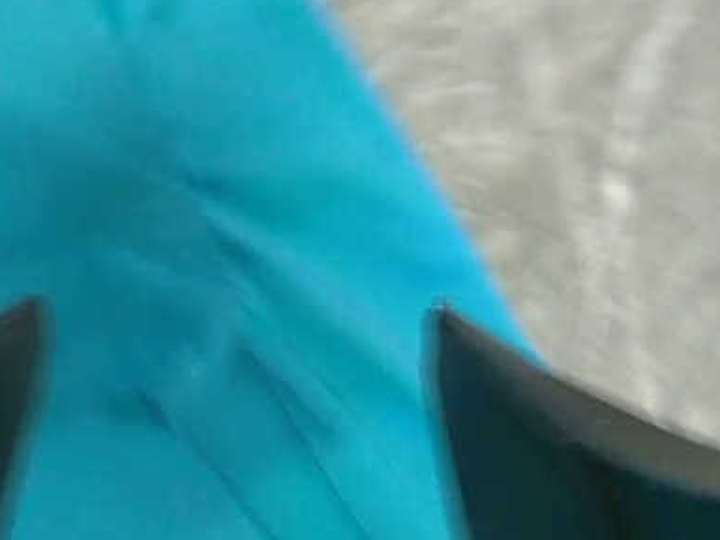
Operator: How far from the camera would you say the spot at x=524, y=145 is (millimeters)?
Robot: 330 millimeters.
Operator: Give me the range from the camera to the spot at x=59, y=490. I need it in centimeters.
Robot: 21.5 centimeters.
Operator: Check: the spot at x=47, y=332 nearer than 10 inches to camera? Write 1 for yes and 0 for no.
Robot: 1
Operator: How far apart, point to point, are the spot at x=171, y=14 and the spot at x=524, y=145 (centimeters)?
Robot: 16.6 centimeters.
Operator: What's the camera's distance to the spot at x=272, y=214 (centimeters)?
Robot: 26.0 centimeters.
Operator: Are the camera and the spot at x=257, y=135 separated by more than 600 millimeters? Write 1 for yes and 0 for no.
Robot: 0
